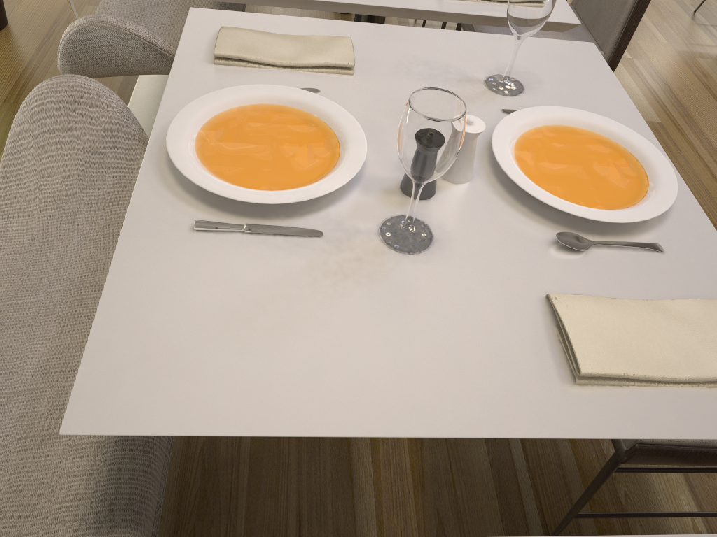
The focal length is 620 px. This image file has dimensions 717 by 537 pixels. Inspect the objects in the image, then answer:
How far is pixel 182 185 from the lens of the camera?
95cm

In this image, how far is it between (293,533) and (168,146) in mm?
878

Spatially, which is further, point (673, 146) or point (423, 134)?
point (673, 146)

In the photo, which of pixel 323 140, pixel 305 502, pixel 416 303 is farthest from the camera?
pixel 305 502

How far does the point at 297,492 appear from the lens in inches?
55.2

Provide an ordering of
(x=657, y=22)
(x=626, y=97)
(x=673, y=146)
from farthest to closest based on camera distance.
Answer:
1. (x=657, y=22)
2. (x=673, y=146)
3. (x=626, y=97)

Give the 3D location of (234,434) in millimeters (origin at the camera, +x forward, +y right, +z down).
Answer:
(677, -135, 210)

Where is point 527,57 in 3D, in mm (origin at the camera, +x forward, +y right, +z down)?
(1378, 376, -411)

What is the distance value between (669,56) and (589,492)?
2715 mm

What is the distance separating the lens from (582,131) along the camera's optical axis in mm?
1154

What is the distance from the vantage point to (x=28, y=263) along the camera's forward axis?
1.19 meters

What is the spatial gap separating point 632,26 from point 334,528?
5.79ft

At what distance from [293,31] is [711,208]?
180 centimetres

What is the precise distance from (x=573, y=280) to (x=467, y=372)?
9.8 inches

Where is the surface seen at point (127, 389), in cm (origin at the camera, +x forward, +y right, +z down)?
(70, -26, 17)

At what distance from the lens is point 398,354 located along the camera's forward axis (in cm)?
78

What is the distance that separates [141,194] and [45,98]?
1.59 feet

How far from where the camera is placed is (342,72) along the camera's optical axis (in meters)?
1.23

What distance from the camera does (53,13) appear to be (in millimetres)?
2784

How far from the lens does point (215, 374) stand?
0.73 meters

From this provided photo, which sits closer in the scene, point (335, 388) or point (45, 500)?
point (335, 388)

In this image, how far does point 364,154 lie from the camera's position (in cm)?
100

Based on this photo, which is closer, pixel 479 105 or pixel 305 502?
pixel 479 105
